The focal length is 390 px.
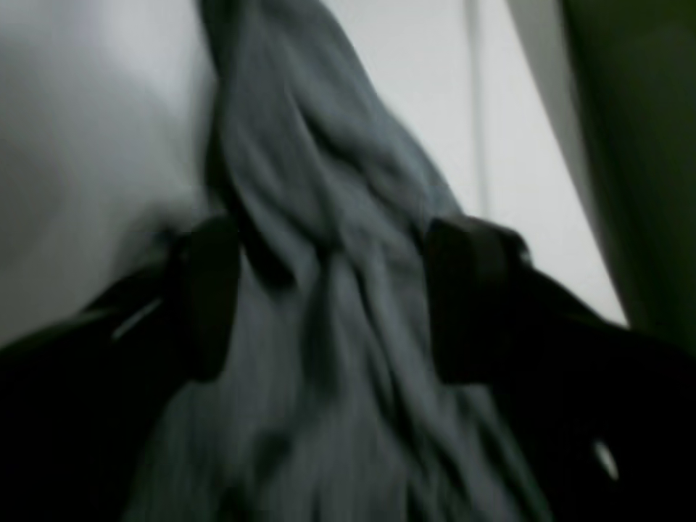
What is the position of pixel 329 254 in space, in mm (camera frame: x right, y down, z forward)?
(-10, -3, 210)

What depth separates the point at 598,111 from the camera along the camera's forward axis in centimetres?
47.3

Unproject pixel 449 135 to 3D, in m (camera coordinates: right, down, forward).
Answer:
(0.080, -0.099, 0.314)

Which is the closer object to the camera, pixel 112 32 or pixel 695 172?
pixel 112 32

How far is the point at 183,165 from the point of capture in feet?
0.590

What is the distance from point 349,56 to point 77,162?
16.8 cm

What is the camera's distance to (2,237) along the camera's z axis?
13.5 cm

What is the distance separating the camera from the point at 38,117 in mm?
148

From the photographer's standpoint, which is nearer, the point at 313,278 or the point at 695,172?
the point at 313,278

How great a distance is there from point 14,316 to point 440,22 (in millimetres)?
353

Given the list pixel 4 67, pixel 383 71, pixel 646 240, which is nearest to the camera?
pixel 4 67

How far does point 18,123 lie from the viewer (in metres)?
0.143

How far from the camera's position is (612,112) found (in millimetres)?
466

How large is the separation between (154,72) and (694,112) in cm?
51.4

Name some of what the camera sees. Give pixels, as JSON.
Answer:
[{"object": "t-shirt", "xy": [316, 181]}]

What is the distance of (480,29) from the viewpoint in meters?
0.370

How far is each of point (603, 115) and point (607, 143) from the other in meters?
0.033

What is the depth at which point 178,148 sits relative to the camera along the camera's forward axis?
180 millimetres
